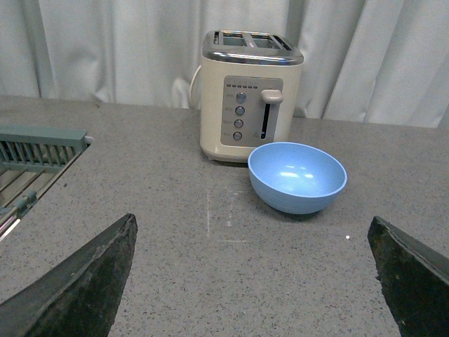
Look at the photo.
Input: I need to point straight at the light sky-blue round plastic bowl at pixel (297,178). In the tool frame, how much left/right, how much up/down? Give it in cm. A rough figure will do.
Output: 11cm right, 16cm down
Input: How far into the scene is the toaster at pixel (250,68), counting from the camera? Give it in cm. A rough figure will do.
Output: approximately 39cm
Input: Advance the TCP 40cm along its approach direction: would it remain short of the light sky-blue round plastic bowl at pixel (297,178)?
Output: nope
